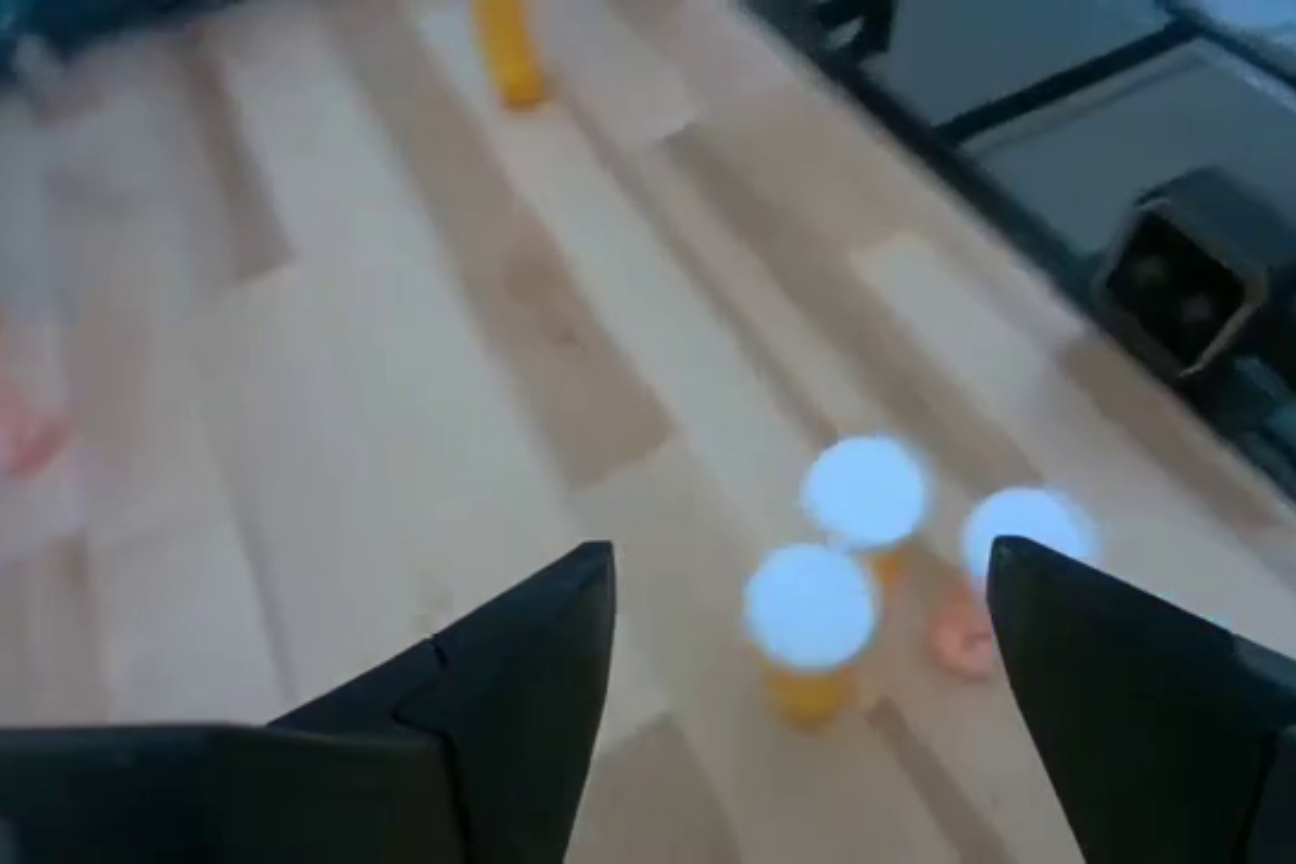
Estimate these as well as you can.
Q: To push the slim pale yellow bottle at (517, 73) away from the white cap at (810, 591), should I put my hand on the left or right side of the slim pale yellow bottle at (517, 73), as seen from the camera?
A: right
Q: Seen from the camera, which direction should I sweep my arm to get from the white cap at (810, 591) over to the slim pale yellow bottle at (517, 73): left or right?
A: left
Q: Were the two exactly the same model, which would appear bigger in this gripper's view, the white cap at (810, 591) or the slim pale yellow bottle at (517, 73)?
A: the white cap
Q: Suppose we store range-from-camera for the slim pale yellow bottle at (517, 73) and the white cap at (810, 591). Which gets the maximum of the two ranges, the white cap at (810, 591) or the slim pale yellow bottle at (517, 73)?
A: the slim pale yellow bottle
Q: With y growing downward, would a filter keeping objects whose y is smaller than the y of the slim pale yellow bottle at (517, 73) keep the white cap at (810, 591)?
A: no
